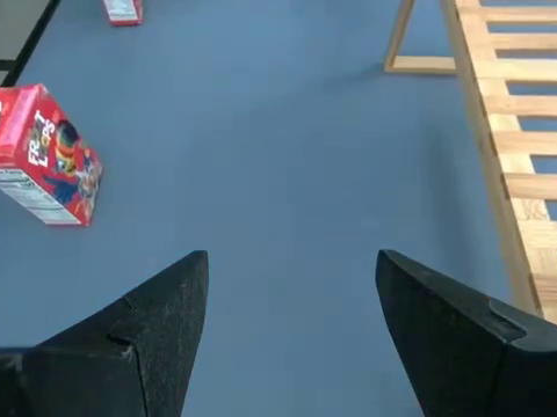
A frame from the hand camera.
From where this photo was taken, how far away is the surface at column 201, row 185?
approx. 38.9cm
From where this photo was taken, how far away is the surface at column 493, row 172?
approx. 20.5cm
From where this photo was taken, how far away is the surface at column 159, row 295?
approx. 7.5cm
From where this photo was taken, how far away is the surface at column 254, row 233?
approx. 36.5cm
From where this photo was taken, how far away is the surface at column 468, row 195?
approx. 38.5cm
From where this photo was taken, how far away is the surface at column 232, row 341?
approx. 31.9cm
